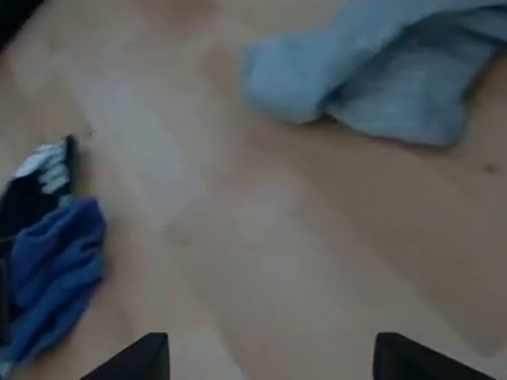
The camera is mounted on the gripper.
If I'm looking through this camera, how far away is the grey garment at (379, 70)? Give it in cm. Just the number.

24.8

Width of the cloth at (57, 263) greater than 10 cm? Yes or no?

no

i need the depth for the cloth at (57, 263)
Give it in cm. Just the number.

31.9

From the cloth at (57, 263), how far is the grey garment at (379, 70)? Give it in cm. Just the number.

21.4

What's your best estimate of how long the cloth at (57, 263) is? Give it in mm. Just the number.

84

